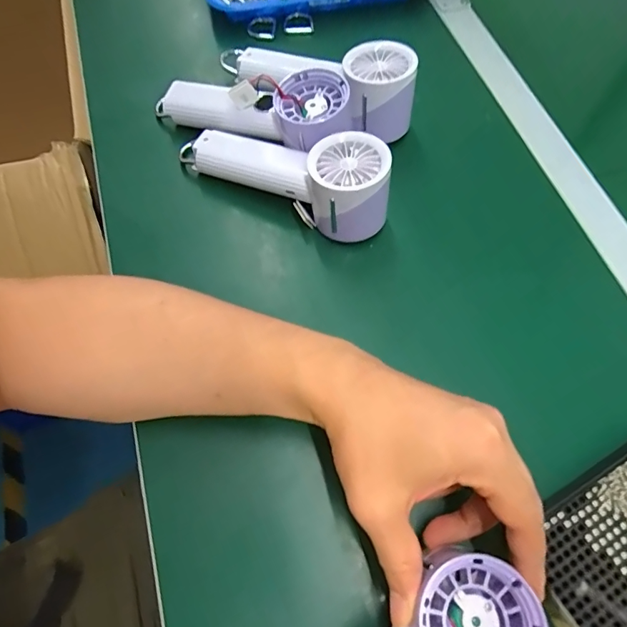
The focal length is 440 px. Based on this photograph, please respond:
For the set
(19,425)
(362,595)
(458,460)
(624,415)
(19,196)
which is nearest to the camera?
(458,460)

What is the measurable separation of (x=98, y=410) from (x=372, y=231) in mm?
242

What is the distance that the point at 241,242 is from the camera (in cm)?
38.1

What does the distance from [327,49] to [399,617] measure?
0.527m

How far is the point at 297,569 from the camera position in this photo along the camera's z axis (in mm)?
284

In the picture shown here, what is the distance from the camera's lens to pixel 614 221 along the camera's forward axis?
0.377m

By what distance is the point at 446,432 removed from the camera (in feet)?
0.701

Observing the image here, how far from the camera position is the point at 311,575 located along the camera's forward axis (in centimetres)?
28.2

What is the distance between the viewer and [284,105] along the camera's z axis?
366mm

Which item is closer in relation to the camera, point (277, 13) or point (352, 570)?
point (352, 570)

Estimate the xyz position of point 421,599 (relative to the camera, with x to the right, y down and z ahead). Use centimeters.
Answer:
(5.4, 14.4, 22.1)

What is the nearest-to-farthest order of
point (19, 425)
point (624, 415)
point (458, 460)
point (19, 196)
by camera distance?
point (458, 460) → point (624, 415) → point (19, 196) → point (19, 425)

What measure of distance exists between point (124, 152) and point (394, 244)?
0.278m

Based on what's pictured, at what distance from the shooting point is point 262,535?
0.295 m

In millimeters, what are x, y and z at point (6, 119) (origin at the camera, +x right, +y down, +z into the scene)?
(-696, -441, 994)

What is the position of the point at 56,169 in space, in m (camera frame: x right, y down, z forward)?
(-0.242, -0.135, 0.413)

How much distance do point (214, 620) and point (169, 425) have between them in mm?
125

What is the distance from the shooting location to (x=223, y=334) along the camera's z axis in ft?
0.863

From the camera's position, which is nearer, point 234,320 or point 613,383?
point 234,320

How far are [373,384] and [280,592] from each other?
0.506ft

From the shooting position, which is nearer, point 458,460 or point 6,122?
point 458,460

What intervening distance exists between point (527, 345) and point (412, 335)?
9.0 centimetres

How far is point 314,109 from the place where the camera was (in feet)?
1.195
